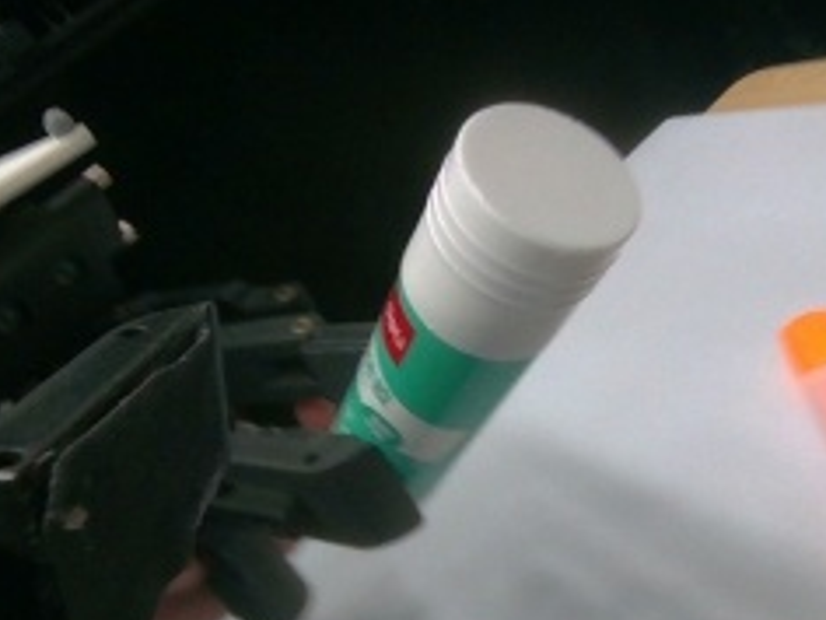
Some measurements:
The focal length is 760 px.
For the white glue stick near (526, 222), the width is 2.3 centimetres.
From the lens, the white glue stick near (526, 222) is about 9.0 centimetres away.
